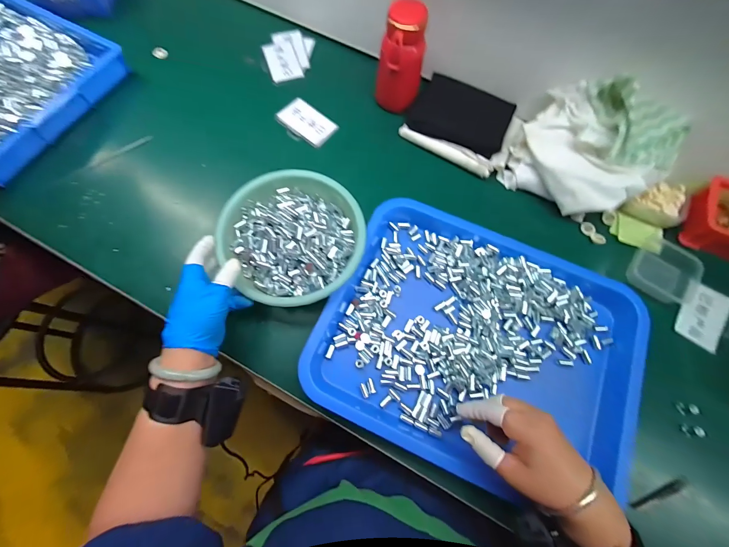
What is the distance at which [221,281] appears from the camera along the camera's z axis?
352mm

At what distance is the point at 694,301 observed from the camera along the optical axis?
1.519 feet

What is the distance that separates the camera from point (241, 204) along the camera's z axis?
436 mm

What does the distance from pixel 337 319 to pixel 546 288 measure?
11.08 inches

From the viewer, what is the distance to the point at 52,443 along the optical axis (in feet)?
3.747

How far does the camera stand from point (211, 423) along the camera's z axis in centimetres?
33.7

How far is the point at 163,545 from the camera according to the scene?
280 mm

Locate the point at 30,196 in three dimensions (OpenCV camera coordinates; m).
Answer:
(-0.538, -0.125, 0.514)

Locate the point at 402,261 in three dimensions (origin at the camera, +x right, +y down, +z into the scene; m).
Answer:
(0.054, -0.017, 0.451)

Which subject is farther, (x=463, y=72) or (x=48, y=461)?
(x=48, y=461)

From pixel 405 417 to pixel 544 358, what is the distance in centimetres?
19.7

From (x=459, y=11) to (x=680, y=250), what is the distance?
1.705 feet

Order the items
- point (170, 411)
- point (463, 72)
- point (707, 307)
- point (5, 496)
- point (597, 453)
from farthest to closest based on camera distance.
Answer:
point (5, 496) → point (463, 72) → point (707, 307) → point (597, 453) → point (170, 411)

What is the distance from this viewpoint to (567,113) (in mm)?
465

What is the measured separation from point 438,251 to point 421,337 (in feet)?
0.429

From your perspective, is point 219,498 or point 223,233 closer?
point 223,233

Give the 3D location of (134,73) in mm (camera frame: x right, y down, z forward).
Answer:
(-416, -362, 576)

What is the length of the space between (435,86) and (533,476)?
603mm

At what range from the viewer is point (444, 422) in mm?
385

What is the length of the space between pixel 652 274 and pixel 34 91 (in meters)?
1.032

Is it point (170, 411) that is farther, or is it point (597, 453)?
point (597, 453)

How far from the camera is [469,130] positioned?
57.4 cm

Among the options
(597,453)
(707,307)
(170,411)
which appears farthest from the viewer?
(707,307)
